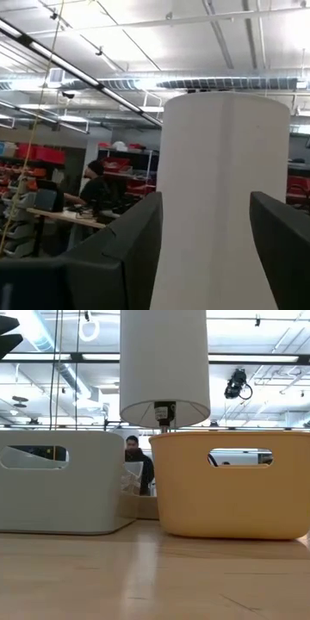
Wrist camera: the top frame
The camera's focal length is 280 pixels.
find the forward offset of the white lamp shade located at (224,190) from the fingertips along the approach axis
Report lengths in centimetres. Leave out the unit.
15.7

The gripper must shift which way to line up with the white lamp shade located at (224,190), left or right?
right

